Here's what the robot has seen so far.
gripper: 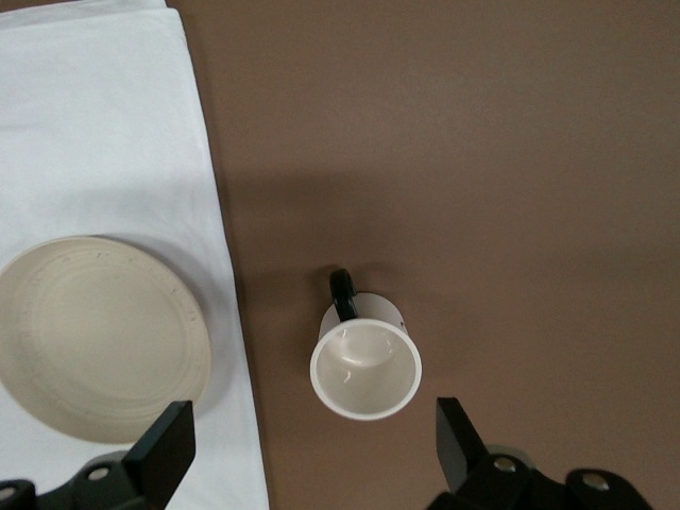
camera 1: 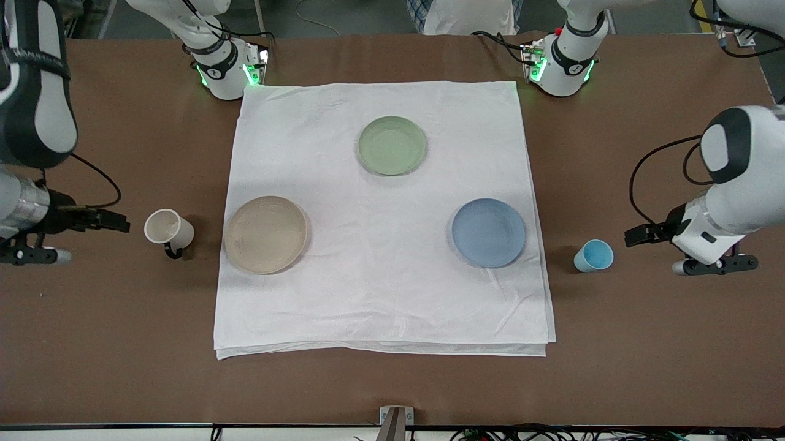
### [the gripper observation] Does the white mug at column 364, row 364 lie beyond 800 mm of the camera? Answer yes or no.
no

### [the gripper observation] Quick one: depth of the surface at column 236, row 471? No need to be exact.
470 mm

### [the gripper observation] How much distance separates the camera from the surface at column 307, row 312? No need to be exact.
426 mm

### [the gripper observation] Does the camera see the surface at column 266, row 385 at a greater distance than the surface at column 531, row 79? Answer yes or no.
yes

